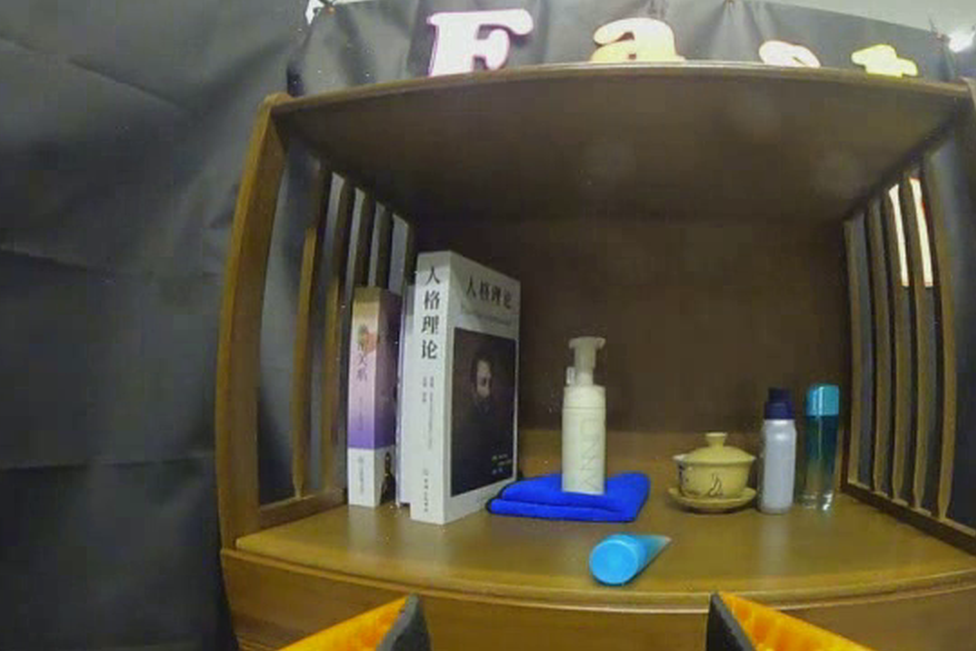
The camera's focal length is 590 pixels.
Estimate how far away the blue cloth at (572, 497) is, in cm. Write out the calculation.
Physical size ≈ 13.3 cm
Opposite edges: (497, 497), (646, 497)
Size in the image = 646 - 497 = 149 px
Depth = focal length · physical size / size in the image = 590 · 13.3 / 149 = 52.7 cm
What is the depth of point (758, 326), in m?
0.642
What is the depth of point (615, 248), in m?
0.673
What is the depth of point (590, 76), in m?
0.352
